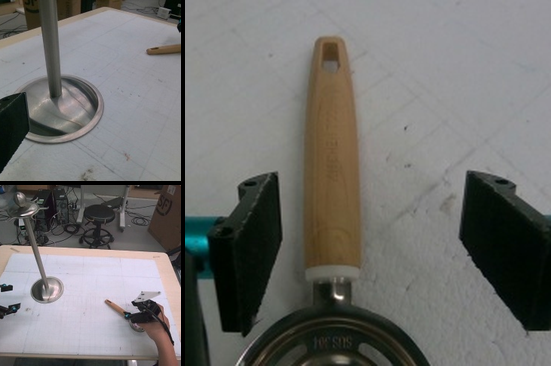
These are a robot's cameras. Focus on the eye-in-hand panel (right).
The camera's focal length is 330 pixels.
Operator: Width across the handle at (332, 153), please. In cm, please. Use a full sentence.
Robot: The handle at (332, 153) has a width of 2.2 cm.
